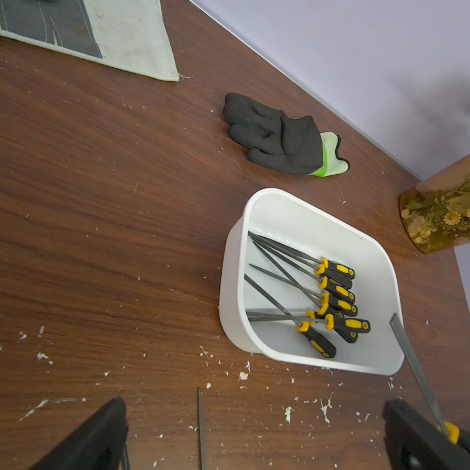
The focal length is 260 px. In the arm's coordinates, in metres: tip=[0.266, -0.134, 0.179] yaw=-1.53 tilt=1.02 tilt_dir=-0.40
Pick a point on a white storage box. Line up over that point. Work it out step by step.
White storage box: pixel (279, 216)
Spot straight below the gripper: (140, 389)
Offset right in the picture ≈ 0.121 m
Offset up in the picture ≈ 0.172 m
Picture right, in the arm's axes = (cos(yaw), sin(yaw)) = (cos(-1.53), sin(-1.53)) = (0.041, -0.999)
Picture up, in the arm's axes = (-sin(yaw), cos(yaw)) = (0.999, 0.041)
Move = offset right × picture right + offset up × picture up = 0.121 × (0.041, -0.999) + 0.172 × (0.999, 0.041) = (0.177, -0.114) m
Target = tip + move = (0.266, -0.134) + (0.177, -0.114) = (0.443, -0.248) m
Length of the move = √(0.177² + (-0.114)²) = 0.211 m
Lined up already (within 0.02 m)? 0.211 ≥ 0.02, so no
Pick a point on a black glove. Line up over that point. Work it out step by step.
Black glove: pixel (286, 145)
Spot straight below the gripper: (140, 389)
Offset right in the picture ≈ 0.153 m
Offset up in the picture ≈ 0.303 m
Picture right, in the arm's axes = (cos(yaw), sin(yaw)) = (cos(-1.53), sin(-1.53)) = (0.041, -0.999)
Picture up, in the arm's axes = (-sin(yaw), cos(yaw)) = (0.999, 0.041)
Move = offset right × picture right + offset up × picture up = 0.153 × (0.041, -0.999) + 0.303 × (0.999, 0.041) = (0.309, -0.140) m
Target = tip + move = (0.266, -0.134) + (0.309, -0.140) = (0.575, -0.274) m
Length of the move = √(0.309² + (-0.140)²) = 0.339 m
Lined up already (within 0.02 m)? 0.339 ≥ 0.02, so no
